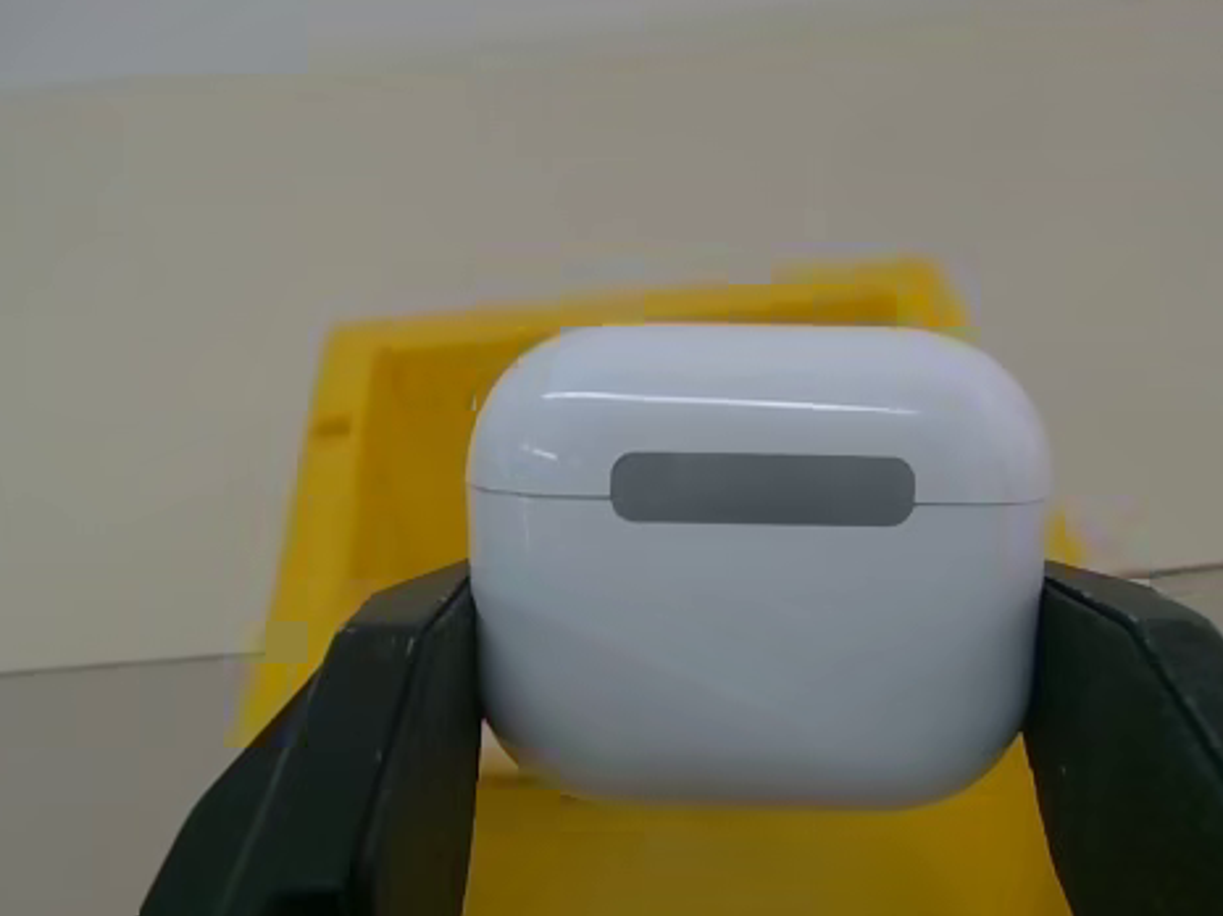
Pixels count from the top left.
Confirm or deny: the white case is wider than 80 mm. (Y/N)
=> N
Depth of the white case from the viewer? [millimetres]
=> 84 mm
